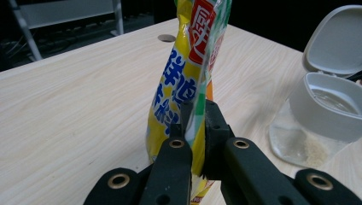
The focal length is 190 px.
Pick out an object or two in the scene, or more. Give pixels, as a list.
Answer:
- yellow snack pouch (179, 80)

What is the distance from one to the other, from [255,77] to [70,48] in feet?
5.740

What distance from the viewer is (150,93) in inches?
12.69

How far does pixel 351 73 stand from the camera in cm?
23.1

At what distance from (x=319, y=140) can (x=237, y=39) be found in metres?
0.395

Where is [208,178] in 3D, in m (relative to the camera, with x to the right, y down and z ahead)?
(0.012, 0.034, 0.082)

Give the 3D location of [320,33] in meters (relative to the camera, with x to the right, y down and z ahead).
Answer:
(0.165, -0.083, 0.218)

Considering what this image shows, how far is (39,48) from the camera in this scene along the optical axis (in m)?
1.581

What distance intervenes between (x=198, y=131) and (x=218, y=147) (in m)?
0.012

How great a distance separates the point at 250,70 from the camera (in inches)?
16.54

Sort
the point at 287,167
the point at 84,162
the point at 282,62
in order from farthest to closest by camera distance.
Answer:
1. the point at 282,62
2. the point at 287,167
3. the point at 84,162

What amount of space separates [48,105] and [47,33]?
75.92 inches

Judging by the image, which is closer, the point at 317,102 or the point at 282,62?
the point at 317,102

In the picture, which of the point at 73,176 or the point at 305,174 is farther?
the point at 73,176

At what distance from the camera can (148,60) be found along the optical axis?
1.305 feet

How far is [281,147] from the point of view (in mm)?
264

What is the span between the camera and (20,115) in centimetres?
25.6

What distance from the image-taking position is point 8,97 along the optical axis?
0.277m
